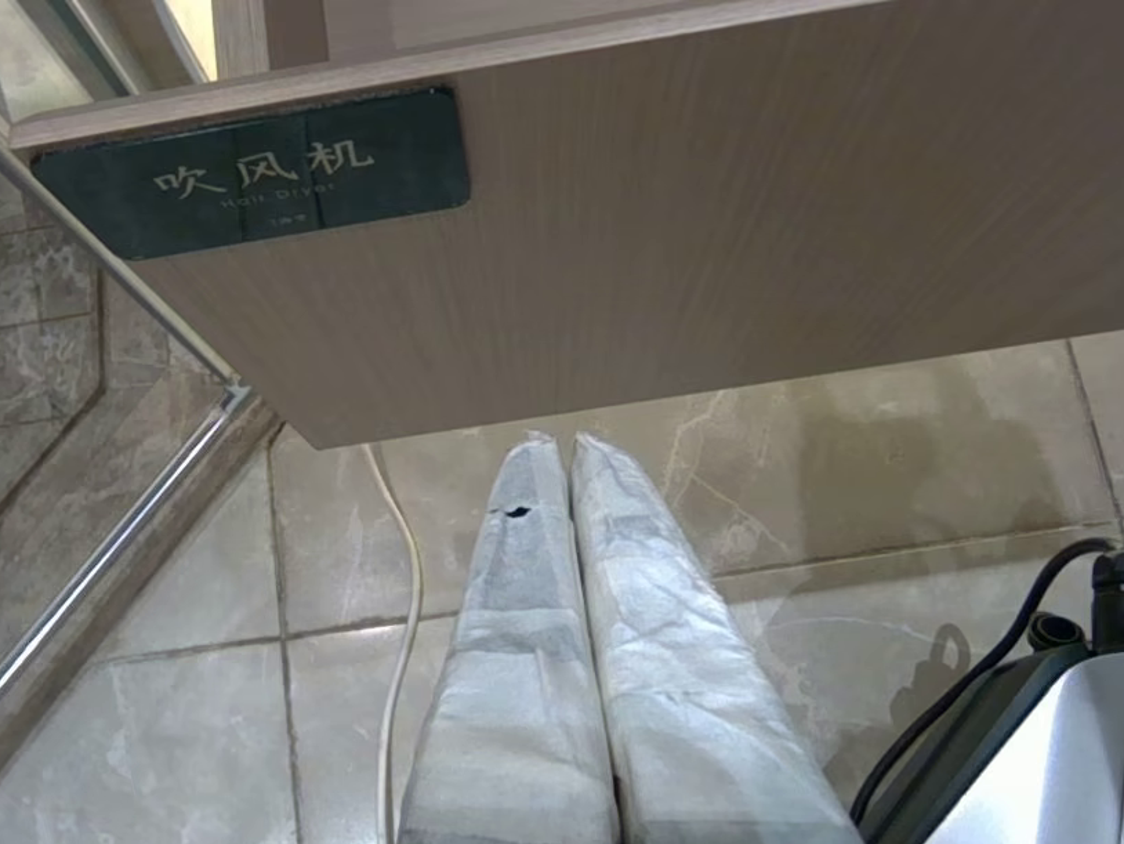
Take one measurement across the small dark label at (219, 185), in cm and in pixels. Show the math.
True span: about 9.9 cm
Endpoints: (72, 210), (462, 145)
Span in the image = sqrt((462 - 72)^2 + (210 - 145)^2) = 395 px
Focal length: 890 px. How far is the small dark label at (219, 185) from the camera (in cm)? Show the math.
Distance = focal length * true span / span in the image = 890 * 9.9 / 395 = 22.3 cm
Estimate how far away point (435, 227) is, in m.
0.259
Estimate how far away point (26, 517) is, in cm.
60.7
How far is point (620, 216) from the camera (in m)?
0.269
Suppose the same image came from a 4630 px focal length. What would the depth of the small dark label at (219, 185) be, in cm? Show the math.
Distance = focal length * true span / span in the image = 4630 * 9.9 / 395 = 116.0 cm
